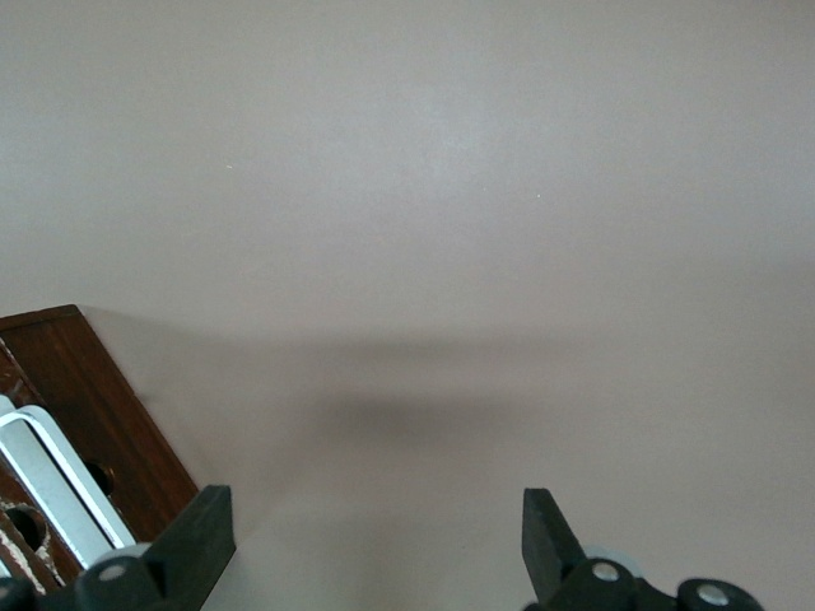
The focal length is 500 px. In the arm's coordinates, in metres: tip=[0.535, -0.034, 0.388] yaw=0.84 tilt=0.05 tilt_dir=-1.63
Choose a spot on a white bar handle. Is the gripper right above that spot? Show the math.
White bar handle: at (51, 490)
Where the gripper would land: (411, 290)
Gap right in the image ~ -0.307 m
Gap up in the image ~ -0.148 m
Image right, in the arm's axes = (cos(yaw), sin(yaw)) = (cos(0.84), sin(0.84)) = (0.667, 0.745)
Image up, in the arm's axes = (-sin(yaw), cos(yaw)) = (-0.745, 0.667)
Move = gap right * image right + gap up * image up = -0.307 * (0.667, 0.745) + (-0.148) * (-0.745, 0.667) = (-0.095, -0.327) m
New position = tip + move = (0.535, -0.034) + (-0.095, -0.327) = (0.440, -0.361) m
Distance to move = sqrt((-0.095)**2 + (-0.327)**2) = 0.341 m
Lined up (within 0.02 m)? 0.341 >= 0.02, so no
